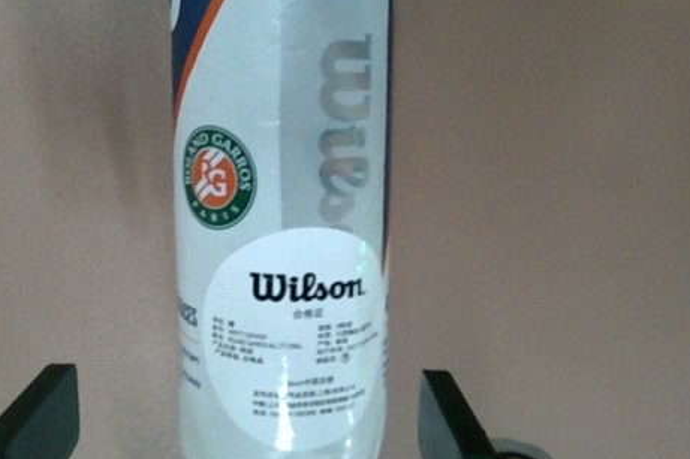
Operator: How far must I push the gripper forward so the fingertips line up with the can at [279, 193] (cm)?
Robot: 0.6 cm.
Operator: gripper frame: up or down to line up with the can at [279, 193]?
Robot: Up.
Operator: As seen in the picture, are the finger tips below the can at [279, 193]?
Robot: Yes.
